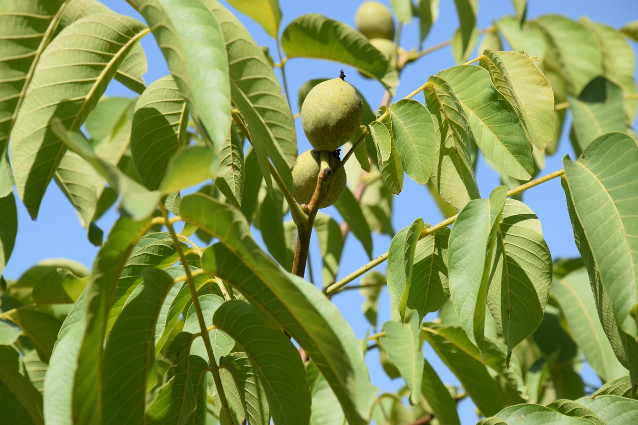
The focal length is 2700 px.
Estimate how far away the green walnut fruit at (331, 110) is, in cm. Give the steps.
Edge pixels: (331, 79), (331, 151)
True span ≈ 4.6 cm
Apparent span = 151 - 79 = 72 px
Distance = focal length * true span / apparent span = 2700 * 4.6 / 72 = 172.5 cm
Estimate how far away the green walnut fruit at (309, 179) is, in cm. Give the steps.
Edge pixels: (318, 153), (318, 207)
True span ≈ 3.5 cm
Apparent span = 207 - 153 = 54 px
Distance = focal length * true span / apparent span = 2700 * 3.5 / 54 = 175.0 cm
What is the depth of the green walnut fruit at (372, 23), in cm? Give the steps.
Edge pixels: (355, 22), (393, 22)
True span ≈ 3.6 cm
Apparent span = 393 - 355 = 38 px
Distance = focal length * true span / apparent span = 2700 * 3.6 / 38 = 255.8 cm
